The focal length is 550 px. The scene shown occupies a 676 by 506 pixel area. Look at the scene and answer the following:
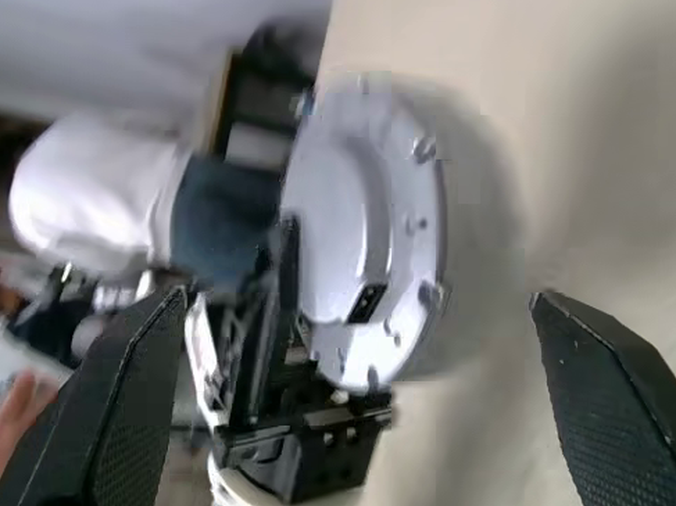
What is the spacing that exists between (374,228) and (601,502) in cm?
6.5

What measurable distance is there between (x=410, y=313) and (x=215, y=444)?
0.108 m

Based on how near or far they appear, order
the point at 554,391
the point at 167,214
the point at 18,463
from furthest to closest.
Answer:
the point at 167,214 > the point at 554,391 > the point at 18,463

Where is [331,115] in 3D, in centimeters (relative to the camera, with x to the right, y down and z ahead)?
(-0.2, -3.8, 15.1)

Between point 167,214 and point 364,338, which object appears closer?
point 364,338

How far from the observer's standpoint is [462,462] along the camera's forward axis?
0.955ft

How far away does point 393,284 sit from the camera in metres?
0.123

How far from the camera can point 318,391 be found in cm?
19.1

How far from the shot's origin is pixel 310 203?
0.504ft

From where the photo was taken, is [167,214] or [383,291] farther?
[167,214]

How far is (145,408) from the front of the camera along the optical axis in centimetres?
7.7

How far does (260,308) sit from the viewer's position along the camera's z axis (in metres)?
0.169

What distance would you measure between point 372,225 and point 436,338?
0.028 m

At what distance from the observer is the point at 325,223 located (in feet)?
0.468

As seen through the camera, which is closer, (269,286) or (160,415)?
(160,415)

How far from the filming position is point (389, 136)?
4.95 inches

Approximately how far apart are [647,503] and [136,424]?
0.066m

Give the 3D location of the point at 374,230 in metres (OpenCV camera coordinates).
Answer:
(0.008, -0.005, 0.123)

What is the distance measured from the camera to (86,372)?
0.243 feet

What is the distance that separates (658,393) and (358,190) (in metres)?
0.071

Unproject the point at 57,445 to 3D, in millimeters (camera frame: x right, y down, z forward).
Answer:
(-33, 23, 63)

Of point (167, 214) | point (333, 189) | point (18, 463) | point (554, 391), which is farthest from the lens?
point (167, 214)

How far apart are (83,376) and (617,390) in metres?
0.073
